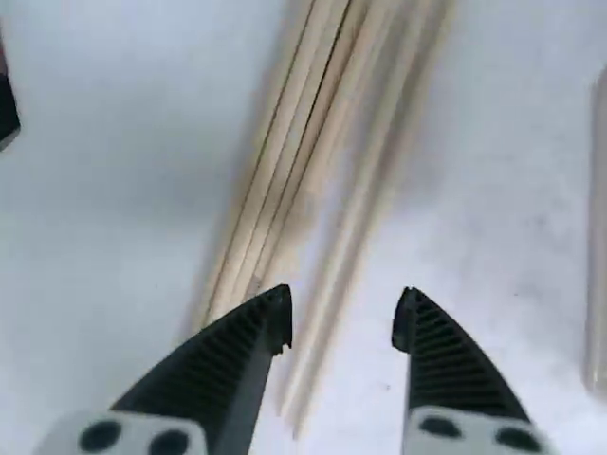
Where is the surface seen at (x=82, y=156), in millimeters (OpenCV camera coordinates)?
(-72, -22, 135)

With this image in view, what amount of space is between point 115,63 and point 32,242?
0.209ft

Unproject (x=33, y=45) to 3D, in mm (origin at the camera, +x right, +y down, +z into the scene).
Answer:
(-82, -54, 125)

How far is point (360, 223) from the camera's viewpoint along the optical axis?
0.494 feet

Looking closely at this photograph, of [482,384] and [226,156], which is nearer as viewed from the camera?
[482,384]

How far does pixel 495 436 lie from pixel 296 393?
0.339 feet

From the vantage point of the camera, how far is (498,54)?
14.2 centimetres

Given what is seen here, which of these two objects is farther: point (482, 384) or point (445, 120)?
point (445, 120)

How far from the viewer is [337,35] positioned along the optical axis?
135 millimetres

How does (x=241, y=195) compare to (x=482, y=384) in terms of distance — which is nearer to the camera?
(x=482, y=384)

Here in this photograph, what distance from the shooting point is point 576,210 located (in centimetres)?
16.0

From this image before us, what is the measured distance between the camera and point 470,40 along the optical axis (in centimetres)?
14.0

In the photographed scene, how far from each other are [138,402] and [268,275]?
0.072 meters

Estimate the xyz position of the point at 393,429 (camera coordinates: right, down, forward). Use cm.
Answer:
(3.3, 8.3, 17.6)

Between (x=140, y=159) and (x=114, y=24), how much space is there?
0.040 m

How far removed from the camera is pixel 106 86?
13.0 cm

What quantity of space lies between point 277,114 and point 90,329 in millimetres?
99

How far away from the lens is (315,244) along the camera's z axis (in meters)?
0.150

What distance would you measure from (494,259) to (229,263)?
9.8 centimetres

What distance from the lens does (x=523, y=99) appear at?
14.7 cm

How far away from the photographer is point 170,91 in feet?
0.436
